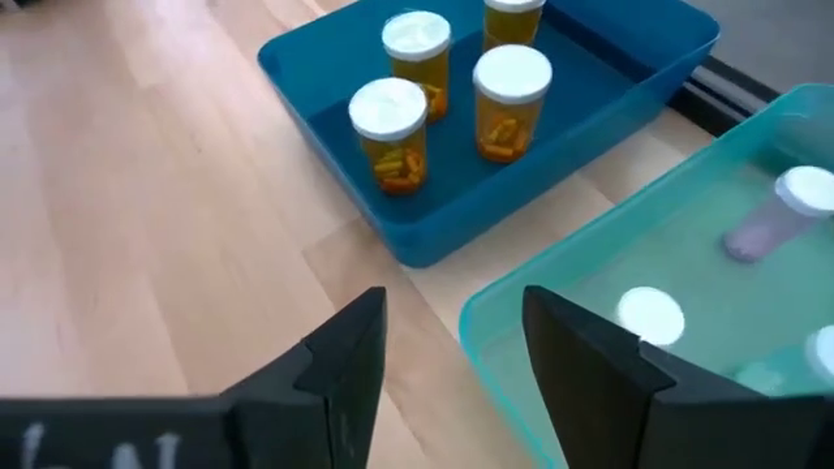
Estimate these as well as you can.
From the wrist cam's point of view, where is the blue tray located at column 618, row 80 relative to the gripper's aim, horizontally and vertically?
5.9 inches to the right, then 2.1 inches up

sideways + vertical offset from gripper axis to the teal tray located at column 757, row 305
7.3 inches to the right, then 2.6 inches down

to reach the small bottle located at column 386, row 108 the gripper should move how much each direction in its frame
1.1 inches to the left, then 1.5 inches up, then 6.2 inches forward

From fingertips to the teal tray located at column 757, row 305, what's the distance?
~9.0 inches

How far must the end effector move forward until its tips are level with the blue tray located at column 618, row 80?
~10.4 inches

